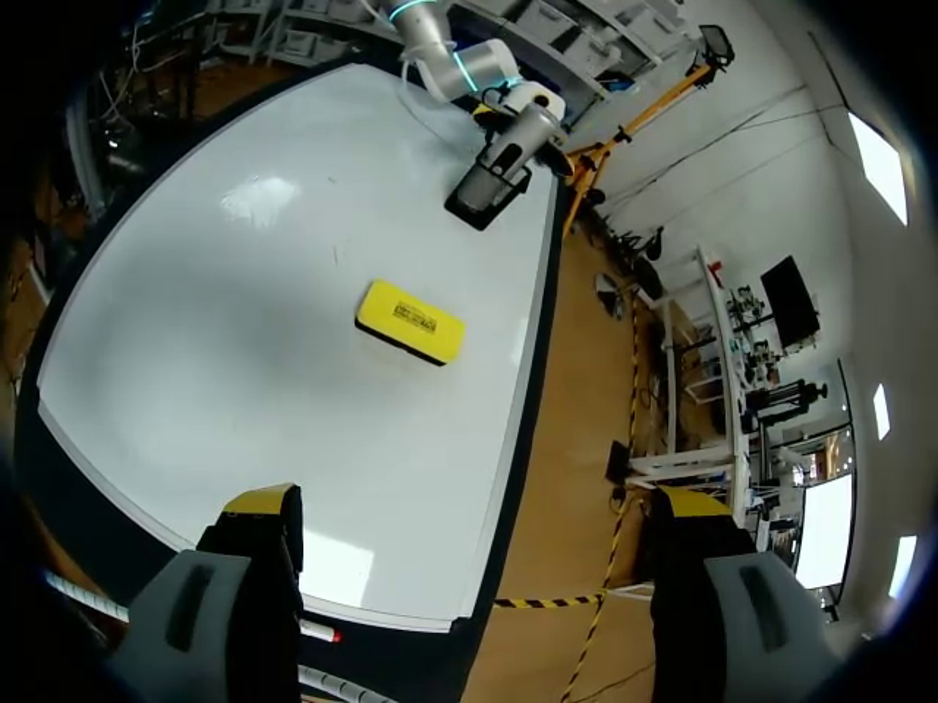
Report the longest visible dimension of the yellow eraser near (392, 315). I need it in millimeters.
109
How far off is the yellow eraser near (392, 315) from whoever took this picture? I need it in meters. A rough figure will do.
0.29
